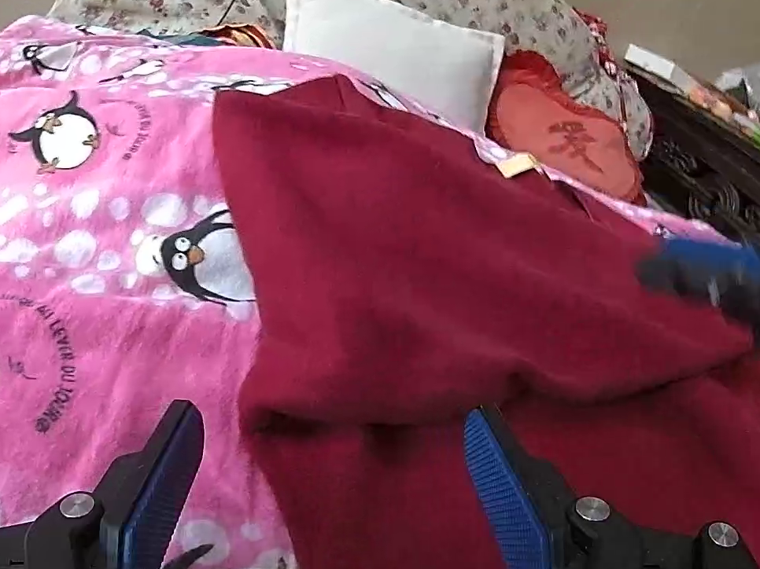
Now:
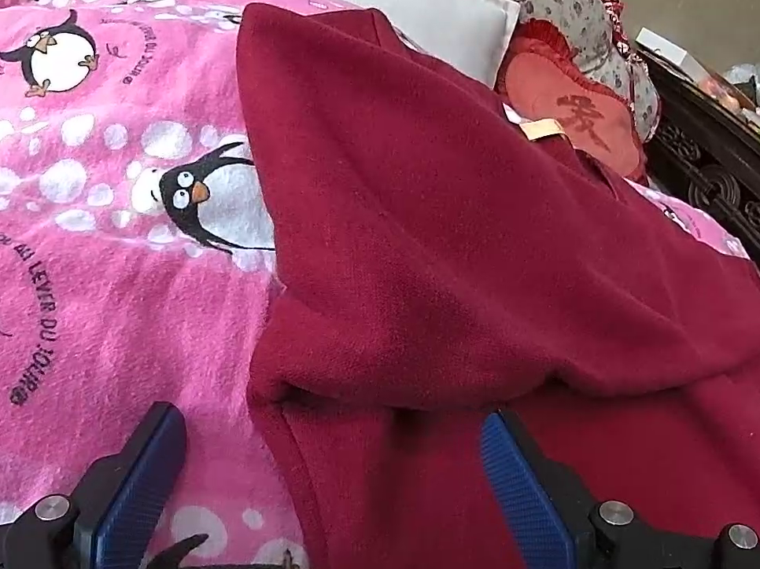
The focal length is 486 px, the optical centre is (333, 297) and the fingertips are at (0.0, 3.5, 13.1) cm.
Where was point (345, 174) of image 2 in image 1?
[313, 225]
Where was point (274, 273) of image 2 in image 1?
[259, 318]
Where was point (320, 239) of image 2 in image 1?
[292, 281]
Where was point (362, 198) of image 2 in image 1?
[328, 243]
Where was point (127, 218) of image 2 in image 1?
[133, 280]
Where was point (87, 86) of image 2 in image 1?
[92, 163]
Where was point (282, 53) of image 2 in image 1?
[253, 129]
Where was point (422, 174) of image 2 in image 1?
[385, 218]
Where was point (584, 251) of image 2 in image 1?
[554, 269]
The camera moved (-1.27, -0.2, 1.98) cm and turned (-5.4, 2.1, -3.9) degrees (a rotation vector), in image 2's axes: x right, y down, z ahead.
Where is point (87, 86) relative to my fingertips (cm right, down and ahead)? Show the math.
In image 1: (92, 163)
Lens distortion: too large to triangulate
Depth by eye ≈ 16.3 cm
Right of the camera ≈ -9.8 cm
Down from the camera ≈ -8.4 cm
From the fingertips = (right, down, depth) − fingertips = (-9.8, -8.4, 16.3) − (0.0, 3.5, 13.1) = (-9.8, -11.9, 3.2) cm
Would the fingertips close on that exact spot? no
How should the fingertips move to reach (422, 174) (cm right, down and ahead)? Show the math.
In image 1: (385, 218)
Lens distortion: small
With the camera's turn undone = (385, 218) rotated by (5.4, -2.1, 3.9) degrees = (375, 174)
Shift in x = 375 − 422 = -47 px
Pixels from centre = 375 − 333 = 42 px
Depth = (focal length × move right − pixels from centre × move ahead) ÷ shift = (486 × (-1.27) − 42 × 1.98) ÷ (-47) = (-617.22 − 83.16) ÷ (-47) = -700.38 ÷ (-47) = 14.9 cm
Right of the camera = (x − centre x) × depth ÷ focal length = (422 − 333) × 14.9 ÷ 486 = 2.7 cm
Down from the camera = (y − centre y) × depth ÷ focal length = (174 − 297) × 14.9 ÷ 486 = -3.8 cm
From the fingertips = (right, down, depth) − fingertips = (2.7, -3.8, 14.9) − (0.0, 3.5, 13.1) = (2.7, -7.3, 1.8) cm
Would the fingertips close on that exact spot? no
